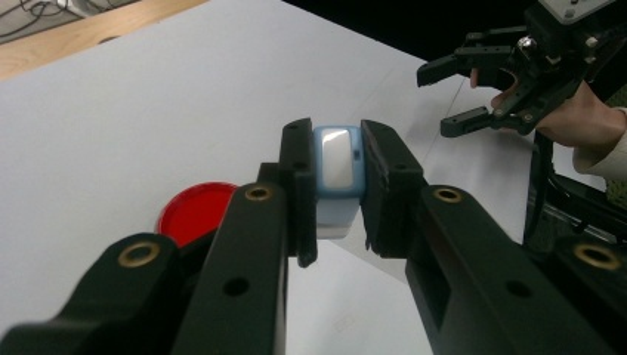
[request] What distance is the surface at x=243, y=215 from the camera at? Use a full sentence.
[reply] In this image, the depth of the surface at x=243, y=215 is roughly 71 mm.
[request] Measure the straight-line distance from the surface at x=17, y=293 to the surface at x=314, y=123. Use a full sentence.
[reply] The distance of the surface at x=17, y=293 from the surface at x=314, y=123 is about 269 mm.
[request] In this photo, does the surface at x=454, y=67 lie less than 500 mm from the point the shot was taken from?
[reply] Yes
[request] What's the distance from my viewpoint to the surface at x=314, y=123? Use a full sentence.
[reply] The range from the camera to the surface at x=314, y=123 is 345 mm.
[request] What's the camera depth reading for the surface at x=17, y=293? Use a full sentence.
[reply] The distance between the lens and the surface at x=17, y=293 is 197 mm.
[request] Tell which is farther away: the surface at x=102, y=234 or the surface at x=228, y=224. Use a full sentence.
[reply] When the surface at x=102, y=234 and the surface at x=228, y=224 are compared by camera distance, the farther is the surface at x=102, y=234.
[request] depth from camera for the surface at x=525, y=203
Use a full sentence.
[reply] From the lens, the surface at x=525, y=203 is about 321 mm away.
